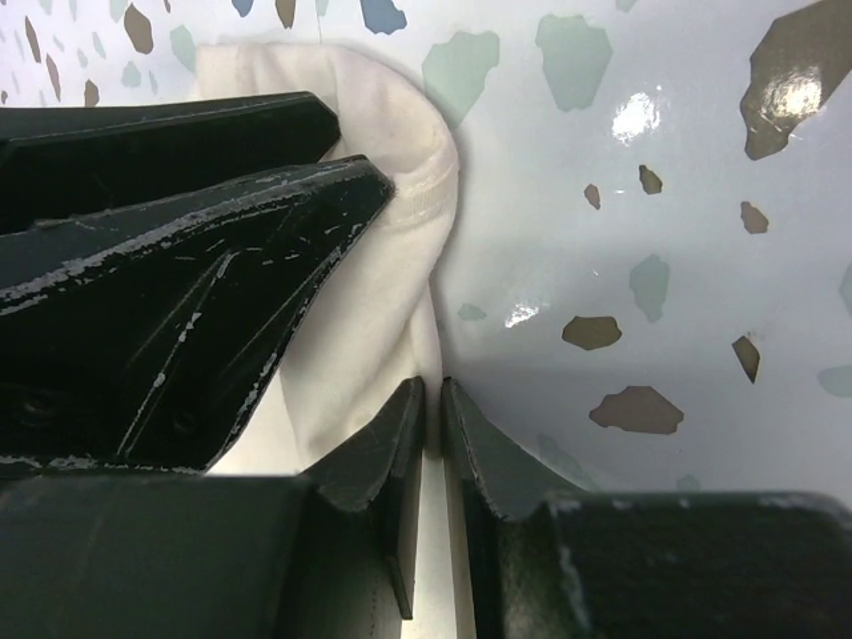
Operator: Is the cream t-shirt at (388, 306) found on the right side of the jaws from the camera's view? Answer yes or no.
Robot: no
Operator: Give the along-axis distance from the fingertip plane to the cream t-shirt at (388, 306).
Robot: 0.009 m
